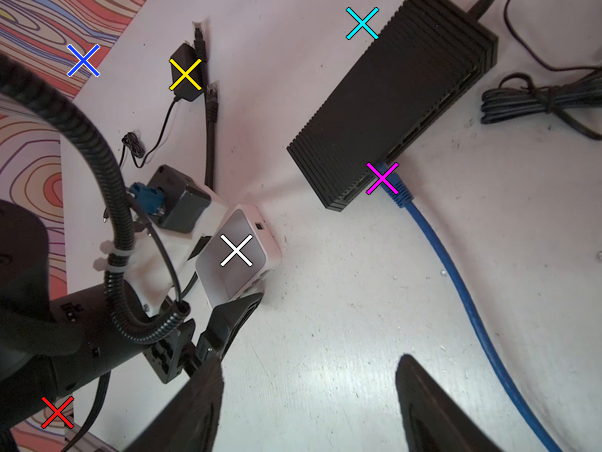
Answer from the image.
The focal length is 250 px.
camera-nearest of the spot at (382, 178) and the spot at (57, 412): the spot at (382, 178)
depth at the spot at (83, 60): 56 centimetres
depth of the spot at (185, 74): 31 centimetres
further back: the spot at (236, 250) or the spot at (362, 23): the spot at (236, 250)
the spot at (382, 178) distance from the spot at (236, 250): 16 centimetres
